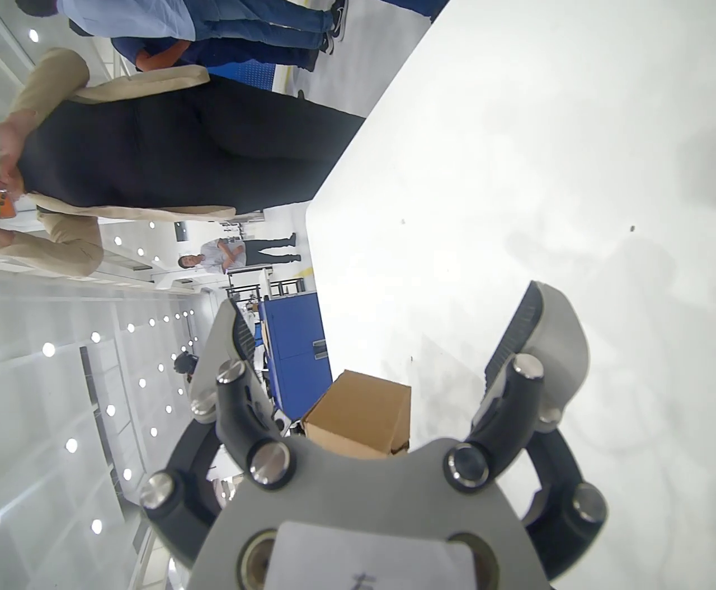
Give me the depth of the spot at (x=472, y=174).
25.9 centimetres
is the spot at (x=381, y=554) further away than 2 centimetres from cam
Yes
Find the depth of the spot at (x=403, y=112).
33.0 centimetres
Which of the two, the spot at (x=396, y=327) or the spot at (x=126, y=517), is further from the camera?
The spot at (x=126, y=517)
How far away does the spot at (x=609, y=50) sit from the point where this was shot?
15.4 centimetres
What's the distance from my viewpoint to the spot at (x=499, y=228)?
24.3 centimetres
